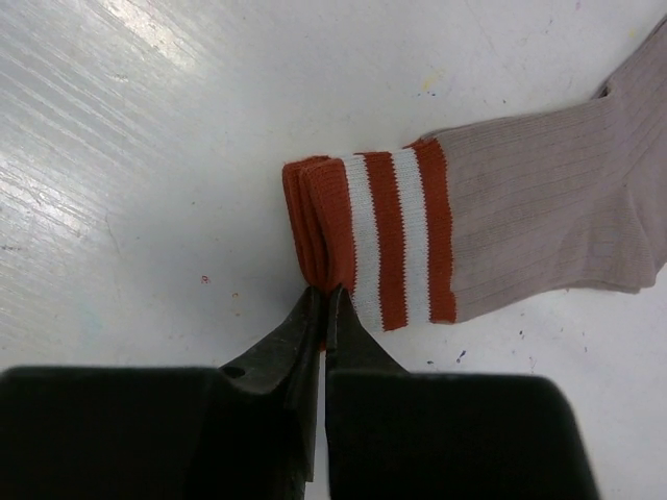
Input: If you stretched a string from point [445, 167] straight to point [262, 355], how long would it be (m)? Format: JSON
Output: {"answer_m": 0.102}
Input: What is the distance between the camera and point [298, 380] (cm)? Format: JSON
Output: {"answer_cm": 7.0}
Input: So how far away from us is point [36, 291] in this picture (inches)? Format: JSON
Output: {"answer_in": 4.9}
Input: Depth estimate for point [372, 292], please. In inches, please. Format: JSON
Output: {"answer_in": 6.1}
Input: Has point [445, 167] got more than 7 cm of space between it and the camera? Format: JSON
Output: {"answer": true}
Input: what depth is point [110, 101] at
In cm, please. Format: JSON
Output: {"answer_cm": 11.8}
